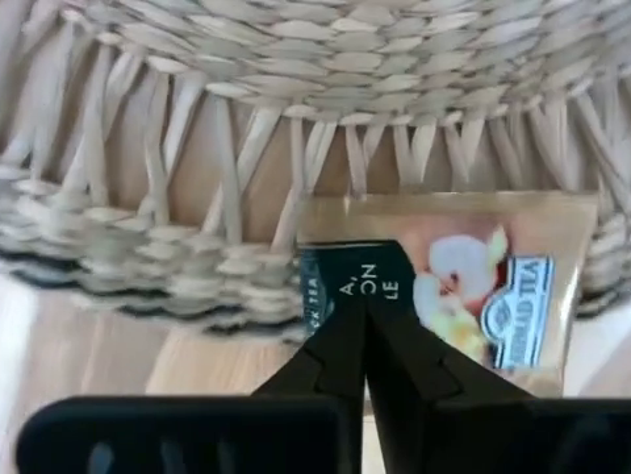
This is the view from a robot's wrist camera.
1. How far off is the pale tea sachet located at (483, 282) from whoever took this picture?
About 0.108m.
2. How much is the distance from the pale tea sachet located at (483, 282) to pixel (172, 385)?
About 0.095m.
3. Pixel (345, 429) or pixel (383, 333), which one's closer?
Pixel (345, 429).
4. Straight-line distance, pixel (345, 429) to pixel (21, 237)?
About 0.106m.
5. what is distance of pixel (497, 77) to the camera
About 0.101m.
